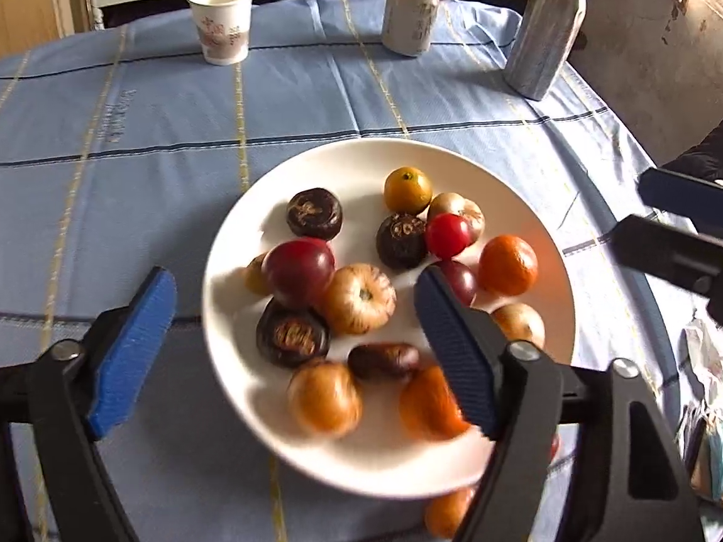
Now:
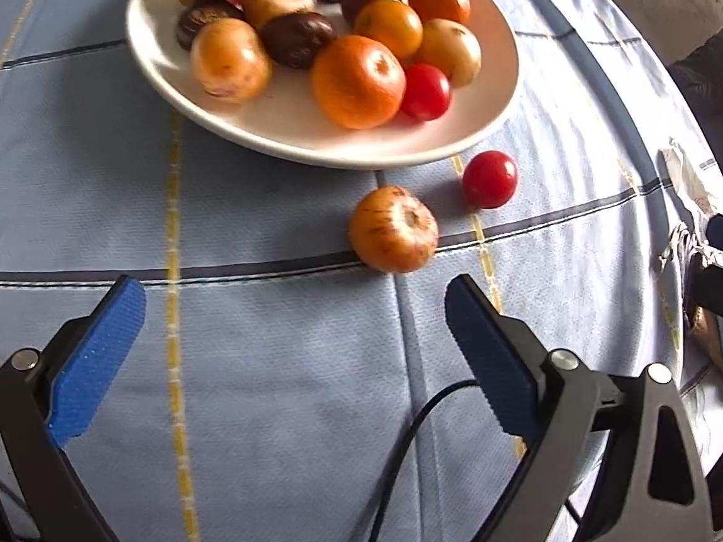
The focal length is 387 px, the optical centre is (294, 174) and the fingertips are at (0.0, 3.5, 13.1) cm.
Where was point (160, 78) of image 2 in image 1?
[251, 415]
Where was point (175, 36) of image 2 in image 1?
[255, 341]
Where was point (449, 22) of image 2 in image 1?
[517, 301]
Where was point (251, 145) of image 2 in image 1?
[347, 490]
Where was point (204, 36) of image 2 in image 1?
[300, 383]
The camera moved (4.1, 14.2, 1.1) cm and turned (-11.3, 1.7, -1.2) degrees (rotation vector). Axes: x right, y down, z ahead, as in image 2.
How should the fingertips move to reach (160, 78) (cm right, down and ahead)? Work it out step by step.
Same point in image 1: (251, 415)
Lens distortion: too large to triangulate
Estimated depth: about 17.5 cm
Right of the camera: about -6.5 cm
Down from the camera: about -4.7 cm
From the fingertips = (right, down, depth) - fingertips = (-6.5, -4.7, 17.5) - (0.0, 3.5, 13.1) = (-6.5, -8.2, 4.4) cm
If I closed now, would that point be between the fingertips? no
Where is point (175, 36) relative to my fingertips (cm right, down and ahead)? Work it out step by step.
Same point in image 1: (255, 341)
Lens distortion: too large to triangulate
Estimated depth: about 22.4 cm
Right of the camera: about -7.4 cm
Down from the camera: about -8.7 cm
From the fingertips = (right, down, depth) - fingertips = (-7.4, -8.7, 22.4) - (0.0, 3.5, 13.1) = (-7.4, -12.2, 9.3) cm
If I closed now, would that point be between the fingertips? no
